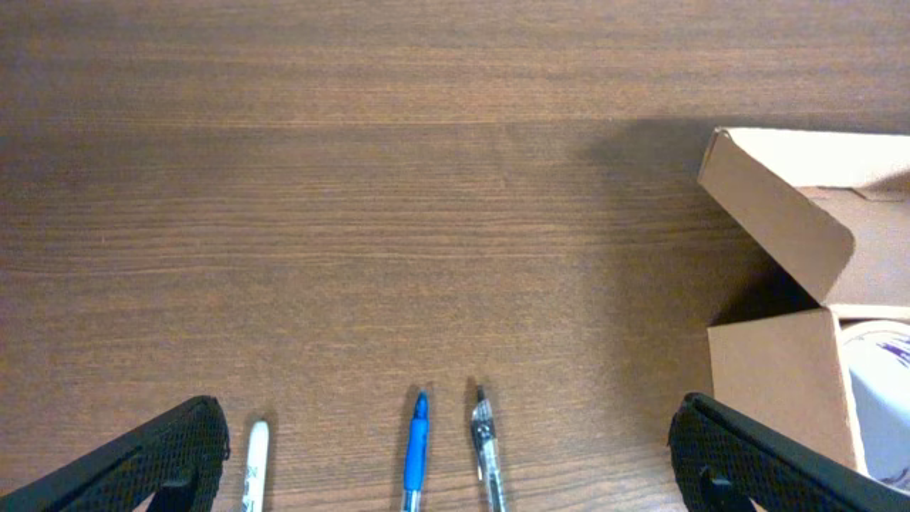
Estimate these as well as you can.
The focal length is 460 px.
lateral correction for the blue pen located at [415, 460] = left
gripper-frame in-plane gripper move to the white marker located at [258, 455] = left by 12.0 centimetres; down by 15.7 centimetres
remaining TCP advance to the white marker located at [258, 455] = 12.4 centimetres
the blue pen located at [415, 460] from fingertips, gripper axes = left by 2.4 centimetres; down by 16.1 centimetres; forward by 12.6 centimetres
